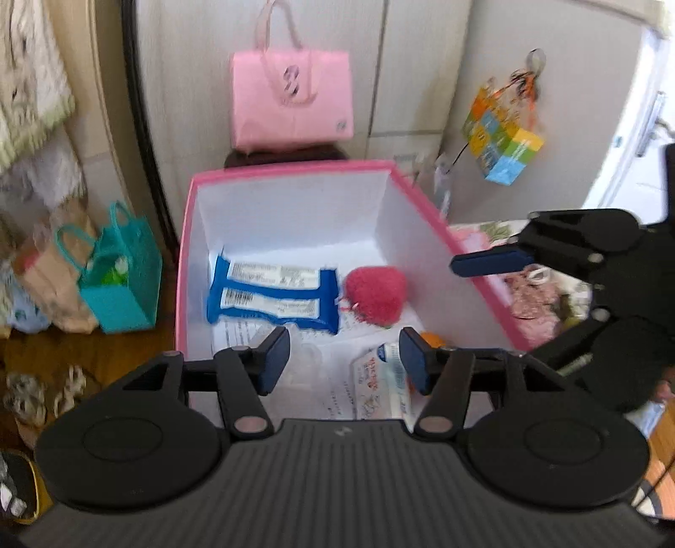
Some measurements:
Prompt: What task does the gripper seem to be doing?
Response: Picking or placing items in a box.

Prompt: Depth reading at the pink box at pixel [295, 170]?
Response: 29.2 cm

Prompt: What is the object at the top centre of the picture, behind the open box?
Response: It is a pink handbag with handles.

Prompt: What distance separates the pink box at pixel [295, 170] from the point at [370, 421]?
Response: 26.6 cm

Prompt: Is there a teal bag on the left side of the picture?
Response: Yes, a teal bag stands on the left side.

